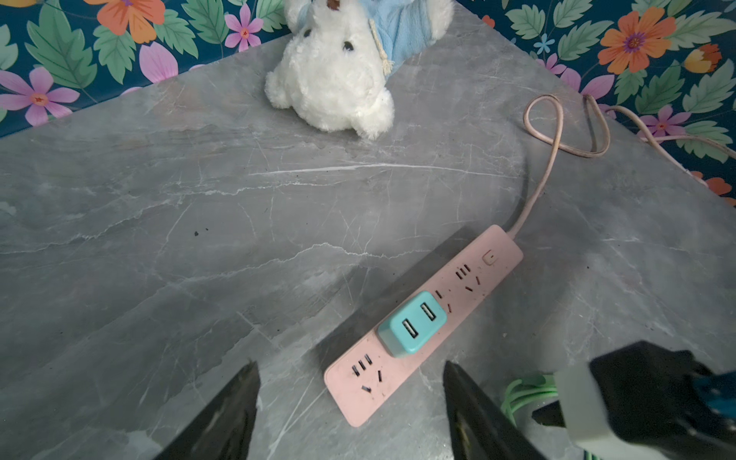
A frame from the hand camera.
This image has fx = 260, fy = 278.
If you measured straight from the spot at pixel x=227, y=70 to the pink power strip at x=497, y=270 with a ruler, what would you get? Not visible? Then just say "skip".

Approx. 41.1 centimeters.

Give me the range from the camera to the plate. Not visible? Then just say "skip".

skip

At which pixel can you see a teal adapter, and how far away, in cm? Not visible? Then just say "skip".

x=411, y=322, 17.7 centimeters

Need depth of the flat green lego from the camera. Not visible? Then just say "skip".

skip

